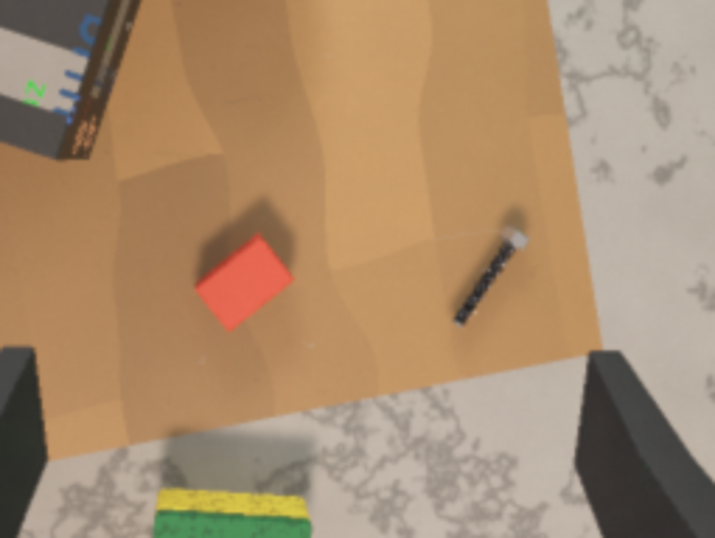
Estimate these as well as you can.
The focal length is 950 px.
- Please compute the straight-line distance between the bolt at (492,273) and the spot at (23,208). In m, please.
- 0.224 metres
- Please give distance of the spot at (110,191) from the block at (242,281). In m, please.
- 0.076 metres
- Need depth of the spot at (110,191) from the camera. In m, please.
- 0.436 metres
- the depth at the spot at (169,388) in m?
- 0.452 metres
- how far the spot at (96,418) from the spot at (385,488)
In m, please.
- 0.144 metres
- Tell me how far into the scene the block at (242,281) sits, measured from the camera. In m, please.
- 0.432 metres
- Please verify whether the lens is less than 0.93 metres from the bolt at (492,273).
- yes
